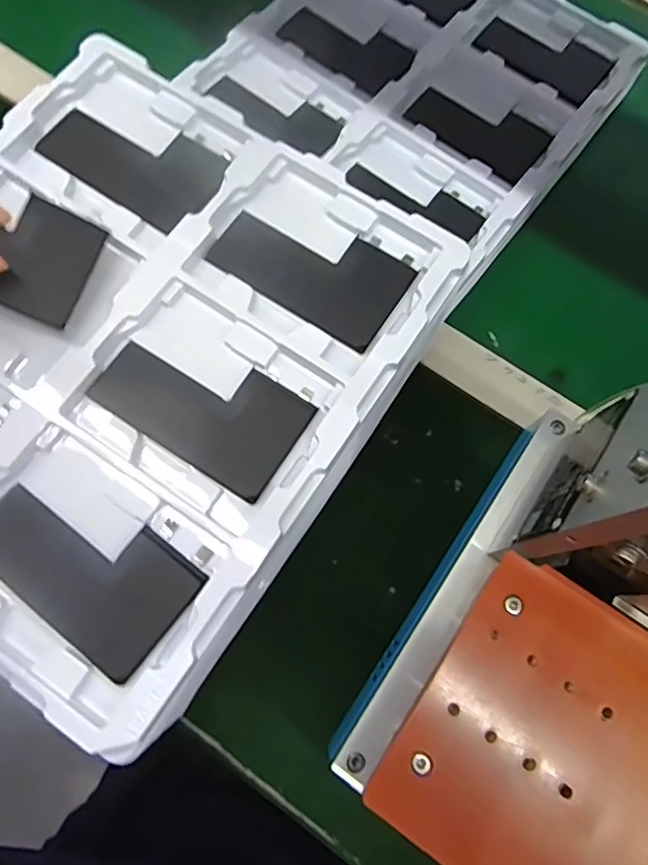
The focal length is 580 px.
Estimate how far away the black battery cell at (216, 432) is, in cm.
30.6
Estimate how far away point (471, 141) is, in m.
0.45
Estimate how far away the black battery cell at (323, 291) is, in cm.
33.1
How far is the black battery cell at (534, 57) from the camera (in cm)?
48.2
